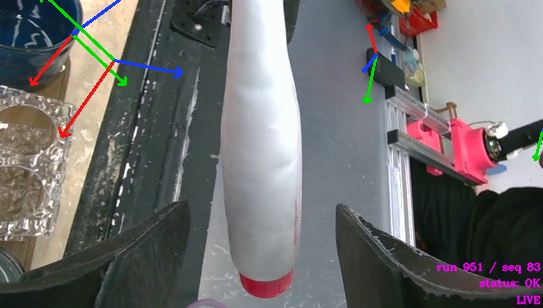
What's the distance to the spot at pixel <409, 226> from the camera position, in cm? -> 69.3 centimetres
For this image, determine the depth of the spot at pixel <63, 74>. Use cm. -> 33.8 centimetres
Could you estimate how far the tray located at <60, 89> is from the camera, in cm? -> 33.7 centimetres
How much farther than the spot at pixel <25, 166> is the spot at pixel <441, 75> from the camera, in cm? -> 223.7 centimetres
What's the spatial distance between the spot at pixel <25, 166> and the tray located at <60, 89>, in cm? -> 13.3 centimetres
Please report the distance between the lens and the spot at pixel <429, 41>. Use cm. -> 261.9 centimetres
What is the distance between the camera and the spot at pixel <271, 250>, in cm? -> 12.4 centimetres
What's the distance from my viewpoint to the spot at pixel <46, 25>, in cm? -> 30.3 centimetres
